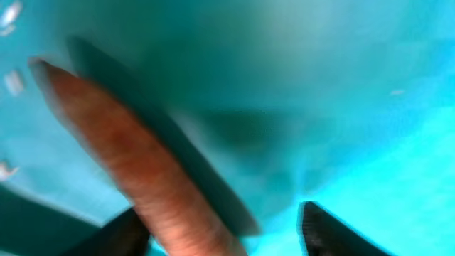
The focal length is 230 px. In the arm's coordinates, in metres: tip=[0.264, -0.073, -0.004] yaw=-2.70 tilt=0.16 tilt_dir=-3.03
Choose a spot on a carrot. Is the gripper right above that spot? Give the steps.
Carrot: pixel (180, 220)
Spot straight below the gripper: (223, 198)
Offset right in the image: about -0.017 m
Offset up in the image: about 0.013 m, ignoring height (the point only appears below the landing spot because of the viewpoint)
Image right, in the arm's axes = (cos(yaw), sin(yaw)) = (cos(-2.70), sin(-2.70)) = (-0.904, -0.427)
Image up, in the arm's axes = (-sin(yaw), cos(yaw)) = (0.427, -0.904)
Move = offset right * image right + offset up * image up = -0.017 * (-0.904, -0.427) + 0.013 * (0.427, -0.904) = (0.021, -0.004) m
New position = tip + move = (0.264, -0.073) + (0.021, -0.004) = (0.285, -0.077) m
Distance to move = sqrt(0.021^2 + (-0.004)^2) = 0.021 m
Lined up (within 0.02 m)? 0.021 >= 0.02, so no
